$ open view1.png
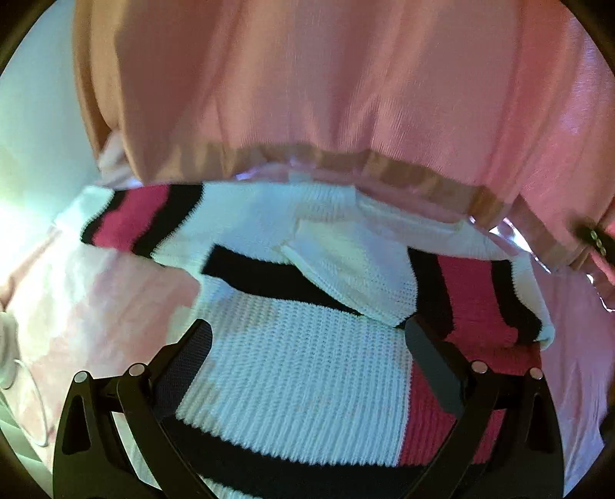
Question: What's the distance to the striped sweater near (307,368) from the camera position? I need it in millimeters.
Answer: 189

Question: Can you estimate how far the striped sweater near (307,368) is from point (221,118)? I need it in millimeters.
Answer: 297

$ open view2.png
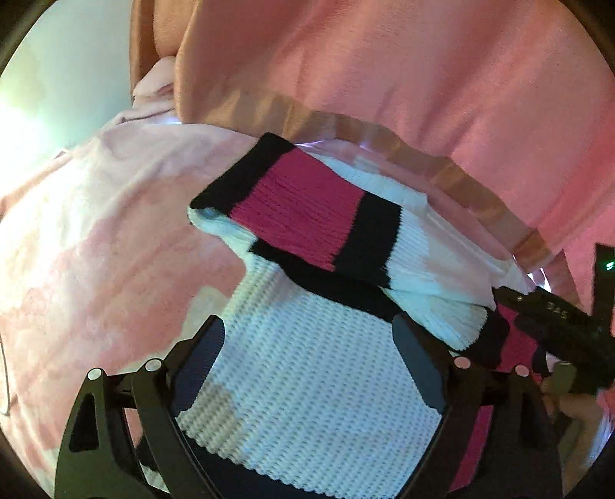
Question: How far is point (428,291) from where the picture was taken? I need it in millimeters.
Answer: 214

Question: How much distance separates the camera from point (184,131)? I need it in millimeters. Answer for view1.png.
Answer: 258

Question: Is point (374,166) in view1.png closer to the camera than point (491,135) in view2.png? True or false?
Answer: false

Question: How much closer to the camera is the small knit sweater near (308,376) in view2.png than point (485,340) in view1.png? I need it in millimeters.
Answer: 58

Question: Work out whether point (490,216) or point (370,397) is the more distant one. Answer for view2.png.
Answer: point (490,216)

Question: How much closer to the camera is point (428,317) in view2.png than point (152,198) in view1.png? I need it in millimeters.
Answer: 105

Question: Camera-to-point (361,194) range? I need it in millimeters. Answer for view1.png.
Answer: 327

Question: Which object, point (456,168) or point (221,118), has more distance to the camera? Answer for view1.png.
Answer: point (456,168)

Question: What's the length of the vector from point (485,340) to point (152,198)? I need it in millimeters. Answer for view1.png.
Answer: 501

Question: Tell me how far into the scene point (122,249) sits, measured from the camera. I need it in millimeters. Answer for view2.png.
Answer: 176

